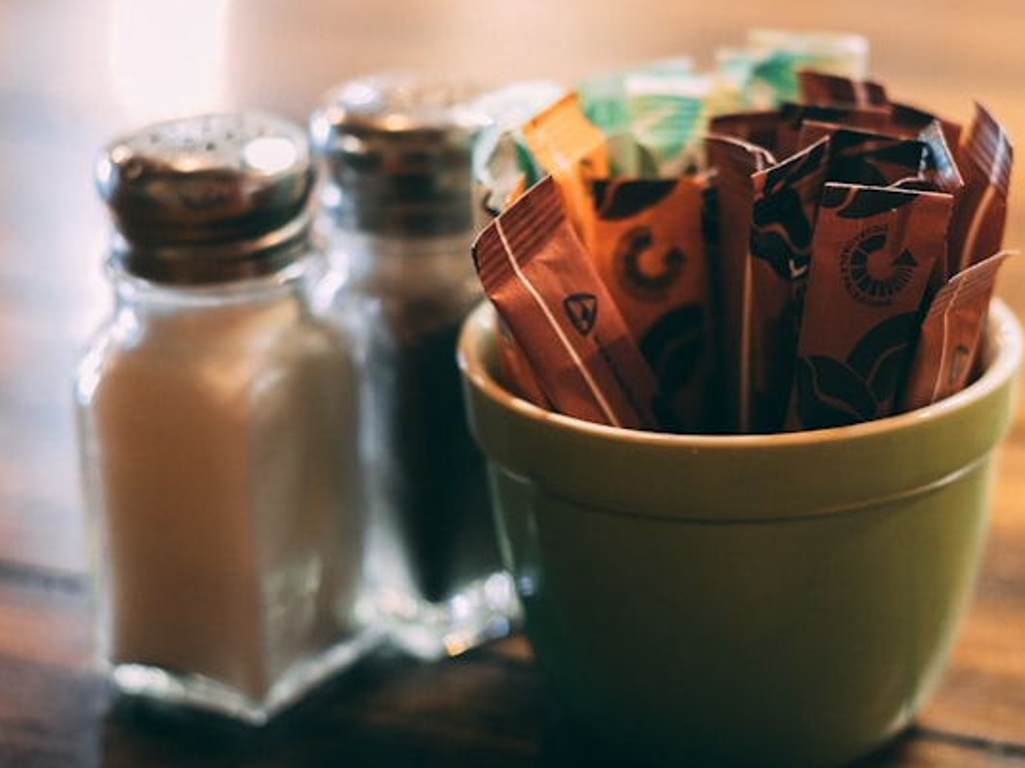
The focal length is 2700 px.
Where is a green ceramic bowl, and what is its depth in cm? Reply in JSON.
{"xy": [742, 569], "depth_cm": 42.6}
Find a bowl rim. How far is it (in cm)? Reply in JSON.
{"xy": [522, 408], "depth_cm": 42.9}
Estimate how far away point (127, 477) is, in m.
0.466
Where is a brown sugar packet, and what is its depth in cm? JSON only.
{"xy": [732, 272], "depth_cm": 44.5}
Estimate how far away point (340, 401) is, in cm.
47.3
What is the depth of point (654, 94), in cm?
46.2
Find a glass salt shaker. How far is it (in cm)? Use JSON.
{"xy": [219, 424], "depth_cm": 45.6}
